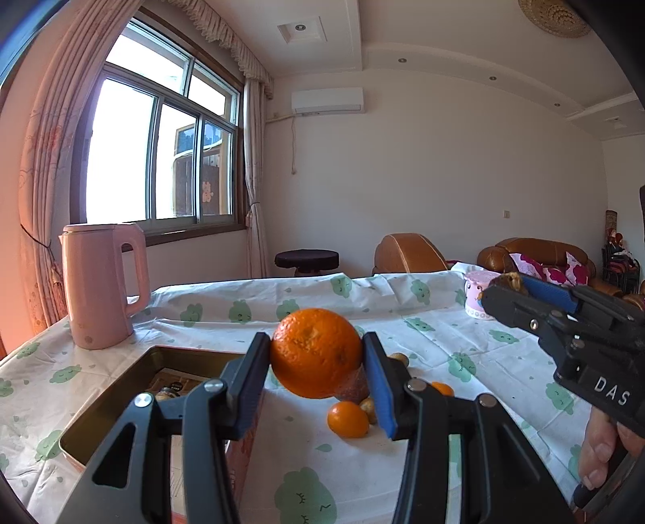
- Which is at a greater distance from the camera, the surface at (372,106) or the surface at (290,387)? Answer in a sentence.
- Of the surface at (372,106) and the surface at (290,387), the camera is farther from the surface at (372,106).
- What depth does the camera see the surface at (365,413) at? Roughly is fine. Answer in a sentence.
- Looking through the camera, the surface at (365,413) is about 20 centimeters away.
- How far into the scene is the surface at (499,241), counting from the camera? Roughly is fine. Answer in a sentence.
- The surface at (499,241) has a depth from the camera of 225 centimeters.
- Guess how far the surface at (389,406) is from the lens. Roughly is fine. Answer in a sentence.
- The picture puts the surface at (389,406) at a depth of 7 centimeters.
